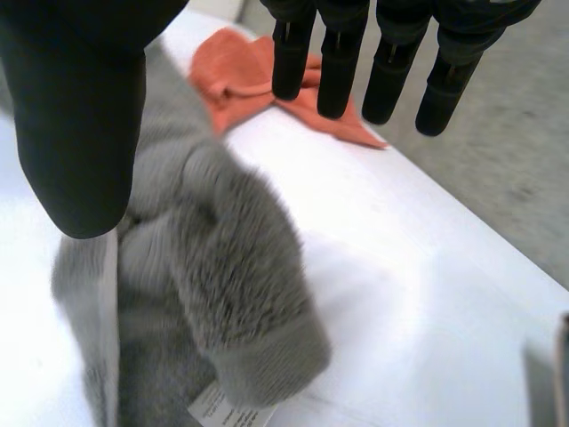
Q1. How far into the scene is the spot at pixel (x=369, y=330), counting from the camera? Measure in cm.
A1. approximately 28.0 centimetres

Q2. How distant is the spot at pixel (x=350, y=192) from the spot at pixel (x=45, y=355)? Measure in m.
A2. approximately 0.344 metres

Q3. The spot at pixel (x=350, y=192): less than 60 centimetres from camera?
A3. yes

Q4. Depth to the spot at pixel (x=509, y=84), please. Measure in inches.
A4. approximately 21.1 inches

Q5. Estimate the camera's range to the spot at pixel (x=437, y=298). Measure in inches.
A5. approximately 13.7 inches

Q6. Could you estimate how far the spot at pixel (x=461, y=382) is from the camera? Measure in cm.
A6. approximately 27.5 centimetres

